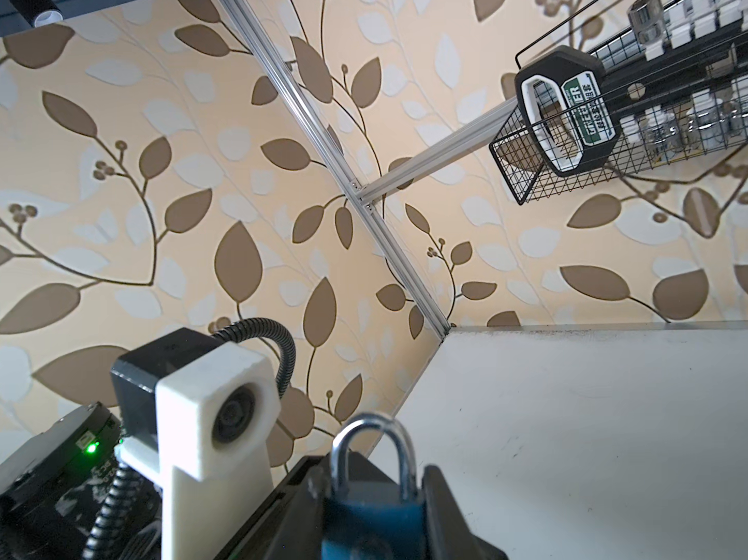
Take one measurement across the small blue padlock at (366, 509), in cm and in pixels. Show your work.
Actual size ≈ 2.2 cm
Endpoints: (324, 509), (424, 509)
Apparent size = 424 - 324 = 100 px
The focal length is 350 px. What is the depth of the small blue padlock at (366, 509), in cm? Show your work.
Depth = focal length · actual size / apparent size = 350 · 2.2 / 100 = 7.7 cm
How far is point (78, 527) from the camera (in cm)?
15.5
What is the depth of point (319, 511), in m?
0.075
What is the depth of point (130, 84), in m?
0.637
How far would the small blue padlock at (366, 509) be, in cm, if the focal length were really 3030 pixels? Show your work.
Depth = focal length · actual size / apparent size = 3030 · 2.2 / 100 = 66.7 cm
